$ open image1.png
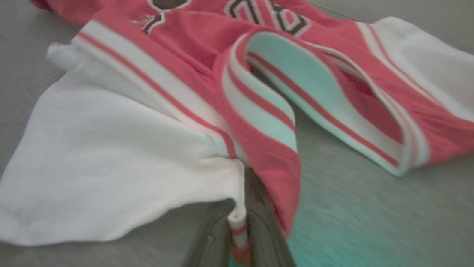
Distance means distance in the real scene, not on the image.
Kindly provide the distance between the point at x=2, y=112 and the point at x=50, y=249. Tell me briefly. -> 9.7 centimetres or so.
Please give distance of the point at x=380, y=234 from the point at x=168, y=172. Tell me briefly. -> roughly 10.2 centimetres
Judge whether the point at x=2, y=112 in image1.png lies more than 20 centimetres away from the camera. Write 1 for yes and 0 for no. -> 0
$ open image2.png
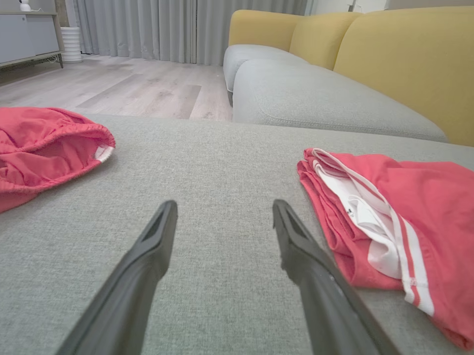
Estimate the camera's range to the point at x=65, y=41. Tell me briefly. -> That's 248.1 centimetres.
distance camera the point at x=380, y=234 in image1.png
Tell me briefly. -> About 9.2 centimetres from the camera.
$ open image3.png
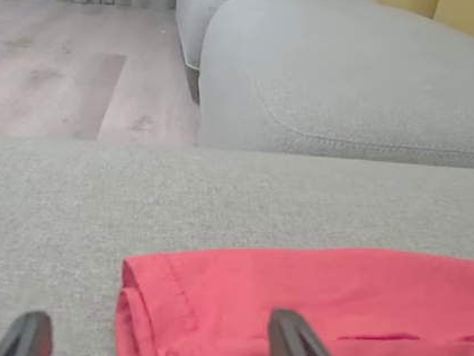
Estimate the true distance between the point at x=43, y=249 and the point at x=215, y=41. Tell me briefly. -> They're about 109.8 centimetres apart.
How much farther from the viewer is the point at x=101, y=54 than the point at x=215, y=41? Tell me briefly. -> The point at x=101, y=54 sits 102.8 centimetres further back.
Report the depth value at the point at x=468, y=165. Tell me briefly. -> That's 64.8 centimetres.
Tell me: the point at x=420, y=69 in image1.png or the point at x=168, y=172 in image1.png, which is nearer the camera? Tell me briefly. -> The point at x=168, y=172 in image1.png is nearer.
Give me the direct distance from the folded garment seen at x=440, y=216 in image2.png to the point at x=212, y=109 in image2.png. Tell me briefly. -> Around 161.3 centimetres, point to point.
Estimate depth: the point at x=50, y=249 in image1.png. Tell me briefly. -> Estimated at 7.9 centimetres.
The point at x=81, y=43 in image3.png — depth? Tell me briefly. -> I'd estimate 244.3 centimetres.
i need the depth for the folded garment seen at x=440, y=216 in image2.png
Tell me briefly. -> Close to 19.9 centimetres.
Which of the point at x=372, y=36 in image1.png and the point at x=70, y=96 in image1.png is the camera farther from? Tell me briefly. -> Looks like the point at x=372, y=36 in image1.png.
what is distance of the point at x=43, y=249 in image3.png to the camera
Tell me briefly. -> Its depth is about 25.3 centimetres.
